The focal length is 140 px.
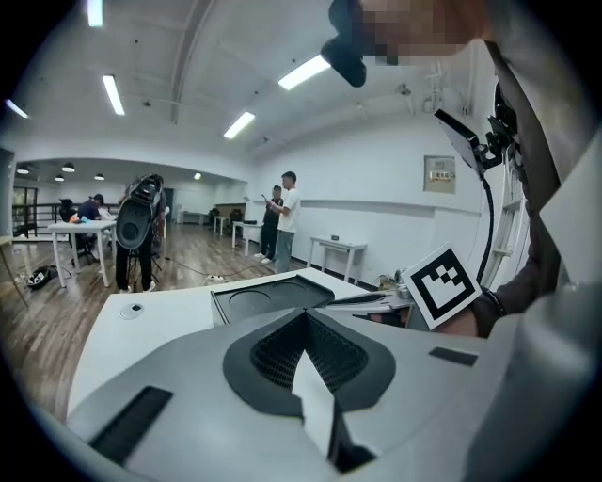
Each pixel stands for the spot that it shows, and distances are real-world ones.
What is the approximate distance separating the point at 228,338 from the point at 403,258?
7.866 feet

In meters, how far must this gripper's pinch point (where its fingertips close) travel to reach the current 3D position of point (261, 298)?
0.20

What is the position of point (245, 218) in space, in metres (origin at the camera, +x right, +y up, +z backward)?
(-1.913, 0.680, -4.602)

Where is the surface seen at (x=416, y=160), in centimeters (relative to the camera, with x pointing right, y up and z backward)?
(166.6, 115.0, -159.6)

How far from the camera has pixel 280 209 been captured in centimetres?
195.1

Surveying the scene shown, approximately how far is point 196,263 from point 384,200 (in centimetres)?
338.5

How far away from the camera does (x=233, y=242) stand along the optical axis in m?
3.72

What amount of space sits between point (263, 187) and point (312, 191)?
1856mm

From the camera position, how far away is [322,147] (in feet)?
8.67

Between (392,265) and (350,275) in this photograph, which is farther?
(350,275)

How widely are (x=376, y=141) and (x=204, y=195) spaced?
639.7cm

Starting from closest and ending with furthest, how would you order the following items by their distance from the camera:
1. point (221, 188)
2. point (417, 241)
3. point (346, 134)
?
point (417, 241)
point (346, 134)
point (221, 188)

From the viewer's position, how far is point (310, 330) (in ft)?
0.30

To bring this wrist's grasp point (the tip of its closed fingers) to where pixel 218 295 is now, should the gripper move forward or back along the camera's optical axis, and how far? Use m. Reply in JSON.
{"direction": "forward", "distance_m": 0.141}

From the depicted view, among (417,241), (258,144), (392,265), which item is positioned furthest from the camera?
(258,144)

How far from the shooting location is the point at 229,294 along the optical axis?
0.878 ft

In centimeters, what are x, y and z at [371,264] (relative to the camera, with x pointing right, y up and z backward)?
(114.1, -42.0, -221.1)

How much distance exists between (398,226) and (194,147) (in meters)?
4.97

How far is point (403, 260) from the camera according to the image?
6.116ft

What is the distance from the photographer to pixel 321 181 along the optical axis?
8.953 ft

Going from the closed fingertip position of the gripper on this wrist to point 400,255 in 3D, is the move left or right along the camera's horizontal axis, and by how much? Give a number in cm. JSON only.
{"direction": "right", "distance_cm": 147.2}

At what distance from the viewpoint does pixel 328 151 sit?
2.55 metres

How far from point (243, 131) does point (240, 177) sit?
1.43 m

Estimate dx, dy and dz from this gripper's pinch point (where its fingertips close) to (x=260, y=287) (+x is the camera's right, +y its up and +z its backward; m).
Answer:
(-0.109, -0.063, -0.213)

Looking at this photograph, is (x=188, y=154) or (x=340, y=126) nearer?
(x=340, y=126)

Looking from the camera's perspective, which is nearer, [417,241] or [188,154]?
[417,241]

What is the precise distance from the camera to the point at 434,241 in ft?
5.14
